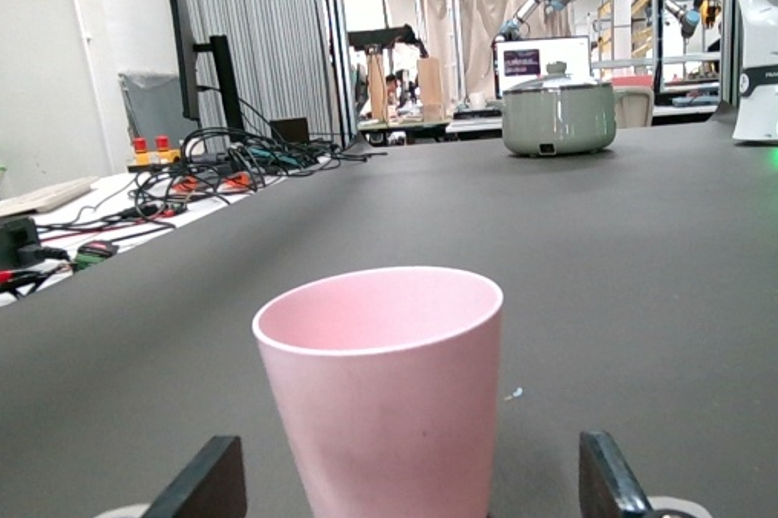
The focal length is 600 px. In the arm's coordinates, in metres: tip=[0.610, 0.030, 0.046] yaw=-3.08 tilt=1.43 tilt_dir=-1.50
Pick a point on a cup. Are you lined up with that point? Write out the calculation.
Cup: pixel (382, 359)
Spot straight below the gripper: (416, 476)
Error right in the picture ≈ -0.004 m
Error up in the picture ≈ -0.006 m (as if seen from straight overhead; perspective puts the point's pixel above the landing spot)
Picture right, in the arm's axes = (cos(yaw), sin(yaw)) = (cos(-3.08), sin(-3.08)) = (-0.998, -0.062)
Picture up, in the arm's axes = (-sin(yaw), cos(yaw)) = (0.062, -0.998)
Move = error right × picture right + error up × picture up = -0.004 × (-0.998, -0.062) + (-0.006) × (0.062, -0.998) = (0.004, 0.006) m
New position = tip + move = (0.610, 0.030) + (0.004, 0.006) = (0.614, 0.036) m
Length of the move = √(0.004² + 0.006²) = 0.007 m
Lined up (within 0.02 m)? 0.007 < 0.02, so yes
